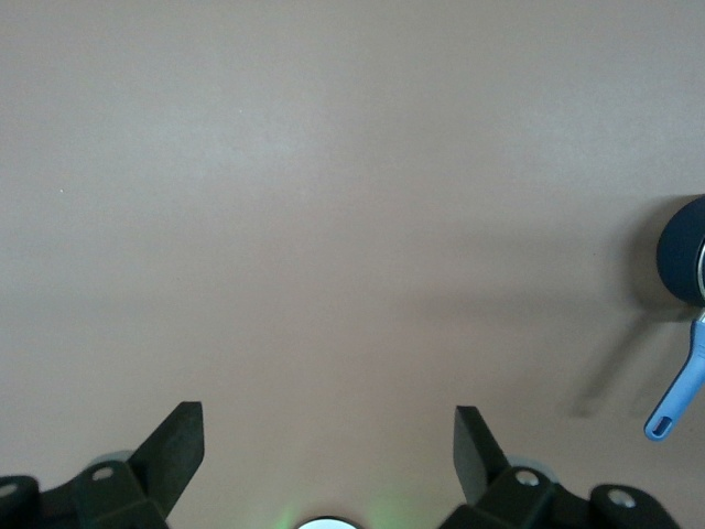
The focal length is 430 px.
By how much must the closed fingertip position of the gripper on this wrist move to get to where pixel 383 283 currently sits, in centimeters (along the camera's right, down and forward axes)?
(5.0, -4.1, 45.1)

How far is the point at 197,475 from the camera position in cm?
68.6

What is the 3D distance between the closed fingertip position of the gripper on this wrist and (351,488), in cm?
59.0

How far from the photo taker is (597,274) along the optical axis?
60.1 cm

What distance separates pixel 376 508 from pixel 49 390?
1.813ft

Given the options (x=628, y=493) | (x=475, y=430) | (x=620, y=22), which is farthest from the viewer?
(x=620, y=22)

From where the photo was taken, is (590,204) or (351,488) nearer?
(590,204)

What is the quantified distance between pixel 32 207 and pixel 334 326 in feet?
1.547

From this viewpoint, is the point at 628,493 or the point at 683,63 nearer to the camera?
the point at 628,493

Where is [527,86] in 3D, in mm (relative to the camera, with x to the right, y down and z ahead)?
(226, -241, 559)

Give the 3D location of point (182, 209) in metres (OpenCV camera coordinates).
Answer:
(-0.248, -0.085, 0.607)

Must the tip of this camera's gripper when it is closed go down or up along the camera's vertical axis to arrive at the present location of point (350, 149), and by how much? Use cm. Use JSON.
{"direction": "up", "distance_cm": 22.6}

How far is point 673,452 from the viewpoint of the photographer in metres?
0.645

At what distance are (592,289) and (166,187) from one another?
62.2 cm

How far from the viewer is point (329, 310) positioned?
62.6 centimetres

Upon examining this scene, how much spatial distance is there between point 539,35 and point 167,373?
70.9cm

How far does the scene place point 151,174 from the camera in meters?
0.599

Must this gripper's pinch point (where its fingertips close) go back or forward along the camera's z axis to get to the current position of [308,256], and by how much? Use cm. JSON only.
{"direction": "forward", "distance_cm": 44.8}

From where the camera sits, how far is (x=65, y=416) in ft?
2.215

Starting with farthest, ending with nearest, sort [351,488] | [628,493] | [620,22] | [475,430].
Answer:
[351,488]
[620,22]
[475,430]
[628,493]

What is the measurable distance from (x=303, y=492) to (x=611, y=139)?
69.3 cm

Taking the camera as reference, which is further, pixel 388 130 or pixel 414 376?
pixel 414 376

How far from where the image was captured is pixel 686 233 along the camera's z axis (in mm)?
538

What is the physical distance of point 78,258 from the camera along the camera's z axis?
626 mm

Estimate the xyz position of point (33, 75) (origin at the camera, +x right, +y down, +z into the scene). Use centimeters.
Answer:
(-44.1, -26.5, 58.0)

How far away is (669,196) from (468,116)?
0.974 ft

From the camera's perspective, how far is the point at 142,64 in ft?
1.876
